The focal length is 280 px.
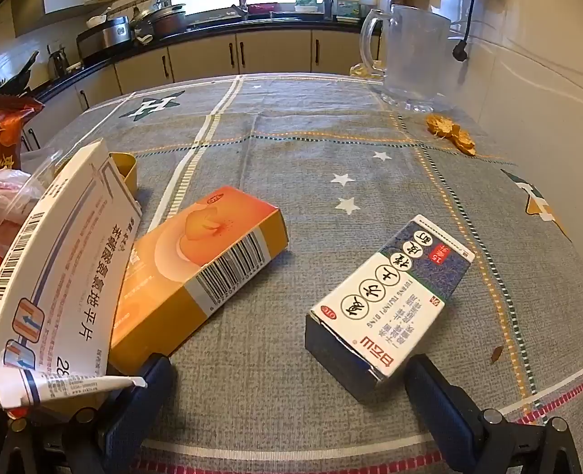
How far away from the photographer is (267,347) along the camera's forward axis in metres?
0.113

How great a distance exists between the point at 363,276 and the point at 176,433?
0.097 metres

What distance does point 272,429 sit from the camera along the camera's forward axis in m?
0.088

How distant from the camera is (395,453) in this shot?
0.078 metres

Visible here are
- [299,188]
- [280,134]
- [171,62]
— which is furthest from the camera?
[171,62]

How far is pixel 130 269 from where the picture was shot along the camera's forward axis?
11.3 cm

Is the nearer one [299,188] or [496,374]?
[496,374]

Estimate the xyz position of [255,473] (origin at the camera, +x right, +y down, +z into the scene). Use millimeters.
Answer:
(-13, 87, 74)

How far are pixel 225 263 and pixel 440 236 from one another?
9.6 centimetres

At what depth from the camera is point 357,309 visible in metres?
0.089

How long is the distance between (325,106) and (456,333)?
11.10 inches

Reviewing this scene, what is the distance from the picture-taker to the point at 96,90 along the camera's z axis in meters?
1.041

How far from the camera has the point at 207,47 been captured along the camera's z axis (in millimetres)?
1142

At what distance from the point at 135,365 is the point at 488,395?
16.2 centimetres

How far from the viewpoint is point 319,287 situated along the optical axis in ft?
0.441

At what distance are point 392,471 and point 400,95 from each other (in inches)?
15.80

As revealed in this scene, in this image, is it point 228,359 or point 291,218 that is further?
point 291,218

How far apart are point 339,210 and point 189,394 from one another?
0.134 m

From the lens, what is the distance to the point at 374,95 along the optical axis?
35.5 cm

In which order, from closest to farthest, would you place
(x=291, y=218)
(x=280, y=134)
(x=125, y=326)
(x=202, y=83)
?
(x=125, y=326)
(x=291, y=218)
(x=280, y=134)
(x=202, y=83)

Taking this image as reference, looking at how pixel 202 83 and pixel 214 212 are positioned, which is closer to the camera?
pixel 214 212

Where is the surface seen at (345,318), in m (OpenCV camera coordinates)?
(0.018, 0.026, 0.086)

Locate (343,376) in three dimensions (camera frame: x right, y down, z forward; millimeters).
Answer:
(20, 52, 94)
